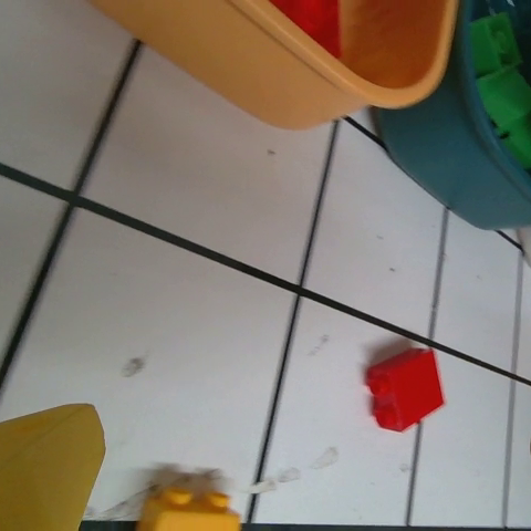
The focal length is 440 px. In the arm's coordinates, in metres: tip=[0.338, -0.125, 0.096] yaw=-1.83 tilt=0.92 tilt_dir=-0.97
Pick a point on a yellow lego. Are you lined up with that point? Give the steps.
Yellow lego: at (174, 509)
Spot straight below the gripper: (162, 394)
Error right in the picture ~ 0.003 m
Error up in the picture ~ -0.038 m
Picture right, in the arm's axes = (cos(yaw), sin(yaw)) = (cos(-1.83), sin(-1.83)) = (-0.256, -0.967)
Picture up, in the arm's axes = (-sin(yaw), cos(yaw)) = (0.967, -0.256)
Move = error right * picture right + error up * picture up = 0.003 * (-0.256, -0.967) + (-0.038) * (0.967, -0.256) = (-0.038, 0.007) m
Target = tip + move = (0.338, -0.125) + (-0.038, 0.007) = (0.300, -0.118) m
Length of the move = sqrt((-0.038)**2 + 0.007**2) = 0.039 m
Lined up (within 0.02 m)? 0.039 >= 0.02, so no
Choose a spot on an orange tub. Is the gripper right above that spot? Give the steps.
Orange tub: at (240, 47)
Spot straight below the gripper: (162, 394)
Error right in the picture ~ 0.001 m
Error up in the picture ~ 0.115 m
Picture right, in the arm's axes = (cos(yaw), sin(yaw)) = (cos(-1.83), sin(-1.83)) = (-0.256, -0.967)
Picture up, in the arm's axes = (-sin(yaw), cos(yaw)) = (0.967, -0.256)
Move = error right * picture right + error up * picture up = 0.001 * (-0.256, -0.967) + 0.115 * (0.967, -0.256) = (0.111, -0.030) m
Target = tip + move = (0.338, -0.125) + (0.111, -0.030) = (0.449, -0.155) m
Length of the move = sqrt(0.111**2 + (-0.030)**2) = 0.115 m
Lined up (within 0.02 m)? 0.115 >= 0.02, so no
